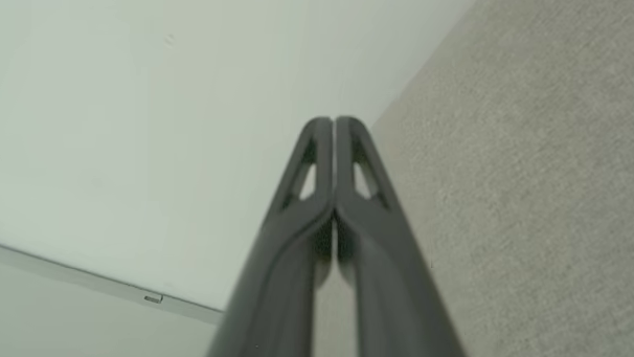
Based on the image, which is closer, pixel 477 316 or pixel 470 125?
pixel 477 316

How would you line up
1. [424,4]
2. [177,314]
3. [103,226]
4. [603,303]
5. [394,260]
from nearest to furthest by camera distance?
[394,260]
[603,303]
[424,4]
[103,226]
[177,314]

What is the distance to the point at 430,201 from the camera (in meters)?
0.36

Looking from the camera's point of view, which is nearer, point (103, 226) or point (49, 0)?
point (49, 0)

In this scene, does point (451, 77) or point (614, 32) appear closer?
point (614, 32)

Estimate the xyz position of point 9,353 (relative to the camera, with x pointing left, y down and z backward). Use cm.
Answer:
(58.5, 33.0, -102.8)

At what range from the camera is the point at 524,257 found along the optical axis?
0.26 meters

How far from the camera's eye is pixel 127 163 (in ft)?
2.91

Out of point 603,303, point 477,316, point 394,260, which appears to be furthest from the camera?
point 477,316

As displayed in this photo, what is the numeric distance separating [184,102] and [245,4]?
20.1 centimetres

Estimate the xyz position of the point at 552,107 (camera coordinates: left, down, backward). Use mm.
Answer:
(-127, -38, -269)

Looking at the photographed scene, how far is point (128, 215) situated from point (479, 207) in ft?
2.70

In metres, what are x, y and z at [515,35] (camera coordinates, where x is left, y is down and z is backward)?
(-0.135, -0.097, -0.334)

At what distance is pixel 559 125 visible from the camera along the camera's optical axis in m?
0.26

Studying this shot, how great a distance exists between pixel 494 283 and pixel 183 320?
1.06 m

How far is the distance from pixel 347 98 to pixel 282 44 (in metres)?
0.12

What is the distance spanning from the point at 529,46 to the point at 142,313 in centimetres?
108.7

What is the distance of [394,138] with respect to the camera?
463 millimetres

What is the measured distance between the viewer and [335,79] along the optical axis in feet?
2.35

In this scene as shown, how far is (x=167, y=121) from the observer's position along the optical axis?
0.81 m

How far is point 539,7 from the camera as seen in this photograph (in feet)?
1.04

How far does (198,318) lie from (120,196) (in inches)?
16.37

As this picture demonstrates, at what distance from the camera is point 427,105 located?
0.42 m
